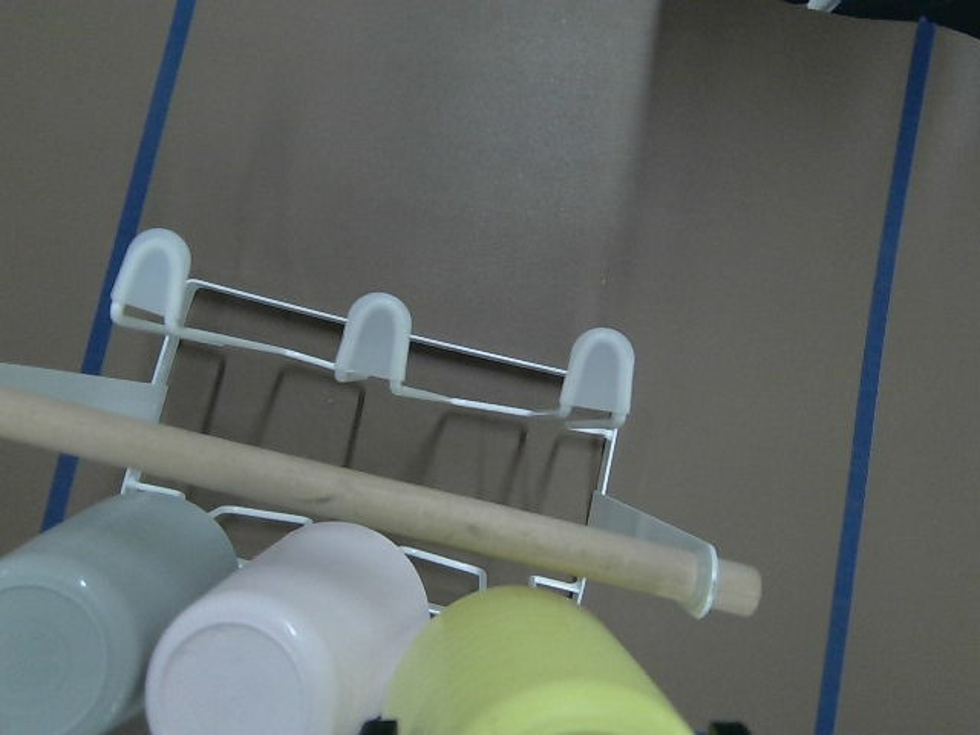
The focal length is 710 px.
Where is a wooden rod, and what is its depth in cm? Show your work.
Location: (264, 475)
Endpoints: (340, 518), (351, 470)
Size in pixels = sqrt((351 - 340)^2 + (518 - 470)^2) = 49 px
Physical size ≈ 1.3 cm
Depth = focal length * physical size / size in pixels = 710 * 1.3 / 49 = 18.8 cm
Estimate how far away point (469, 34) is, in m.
0.386
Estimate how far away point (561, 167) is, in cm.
38.1
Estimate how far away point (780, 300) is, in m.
0.380
